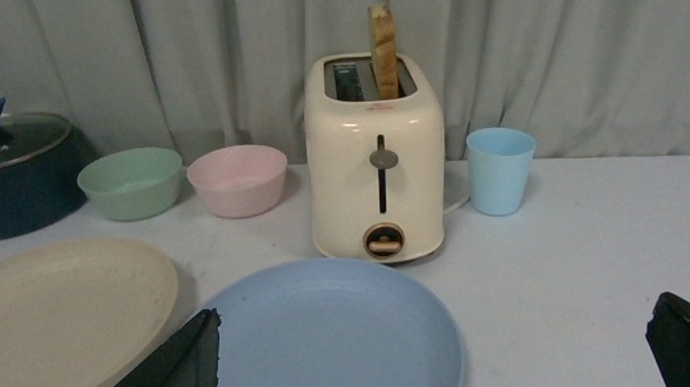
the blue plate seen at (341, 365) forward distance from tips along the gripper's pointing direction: 22.4 centimeters
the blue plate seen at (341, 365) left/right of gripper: left
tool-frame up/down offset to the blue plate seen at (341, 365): down by 26.4 centimeters
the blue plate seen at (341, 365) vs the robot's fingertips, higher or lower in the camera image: lower
